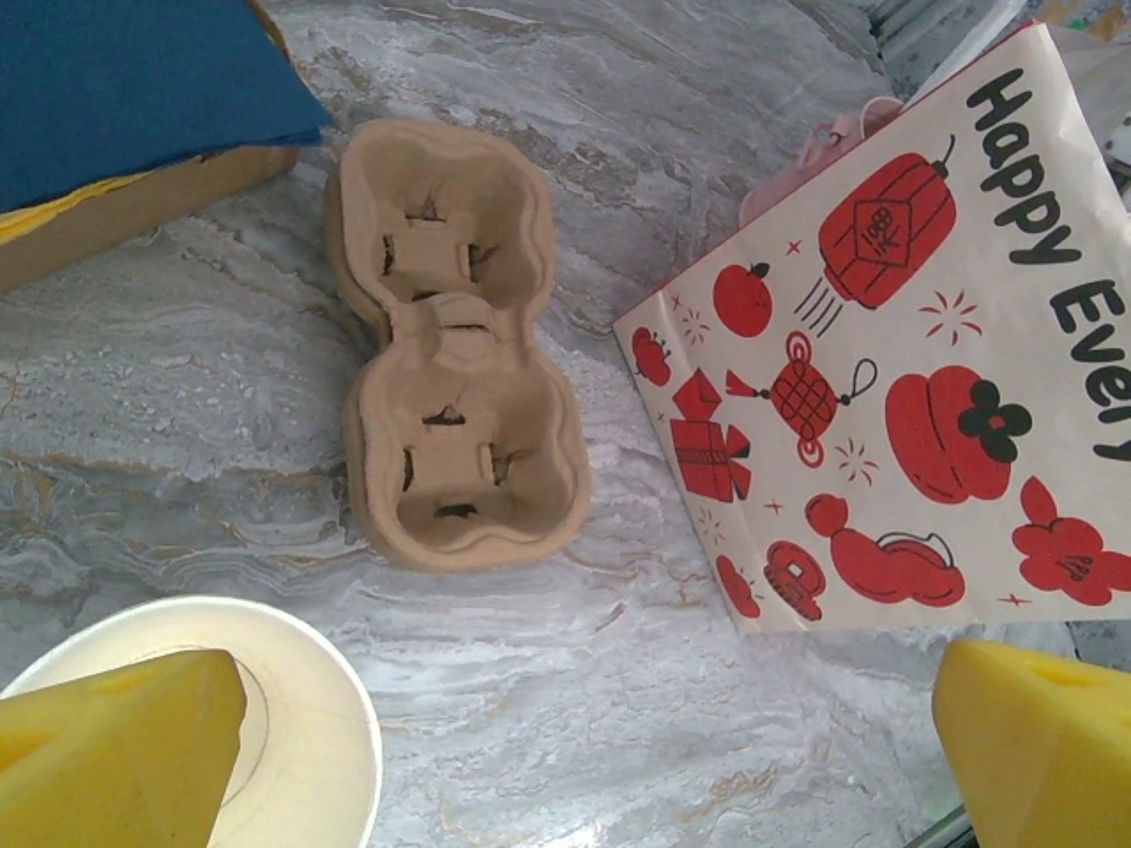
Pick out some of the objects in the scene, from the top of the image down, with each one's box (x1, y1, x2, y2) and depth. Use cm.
cardboard box: [0, 0, 299, 292], 29.0 cm
blue paper napkin: [0, 0, 329, 212], 26.0 cm
white paper bag: [615, 26, 1131, 631], 28.8 cm
brown cardboard cup carrier: [327, 120, 590, 571], 34.7 cm
white paper bowl: [0, 595, 382, 848], 21.3 cm

